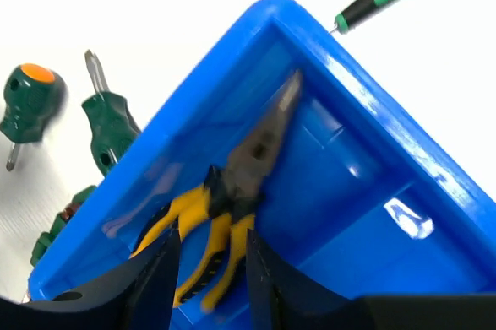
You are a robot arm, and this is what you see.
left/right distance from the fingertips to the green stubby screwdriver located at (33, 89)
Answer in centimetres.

Left by 13.1 centimetres.

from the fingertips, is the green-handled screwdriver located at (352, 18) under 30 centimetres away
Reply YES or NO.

YES.

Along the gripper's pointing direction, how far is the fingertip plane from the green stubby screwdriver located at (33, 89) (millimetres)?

126 millimetres.

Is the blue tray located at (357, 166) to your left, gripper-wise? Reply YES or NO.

NO.

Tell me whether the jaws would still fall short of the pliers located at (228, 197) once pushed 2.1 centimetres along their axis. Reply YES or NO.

YES.

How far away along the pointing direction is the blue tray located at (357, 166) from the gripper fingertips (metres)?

0.056 metres.

